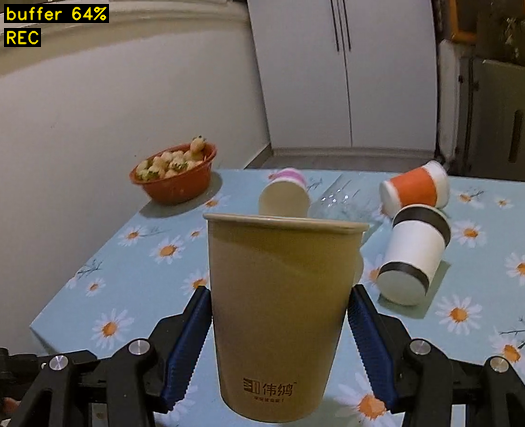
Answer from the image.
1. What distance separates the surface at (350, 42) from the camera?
128.6 centimetres
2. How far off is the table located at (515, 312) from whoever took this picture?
20.7 centimetres
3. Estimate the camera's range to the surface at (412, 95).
131.8 centimetres
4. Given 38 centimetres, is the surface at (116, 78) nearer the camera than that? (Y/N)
N
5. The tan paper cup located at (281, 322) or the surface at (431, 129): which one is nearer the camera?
the tan paper cup located at (281, 322)
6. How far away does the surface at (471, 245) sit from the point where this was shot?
30.8 centimetres
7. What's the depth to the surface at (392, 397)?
5.8 centimetres
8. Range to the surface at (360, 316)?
9.6 centimetres
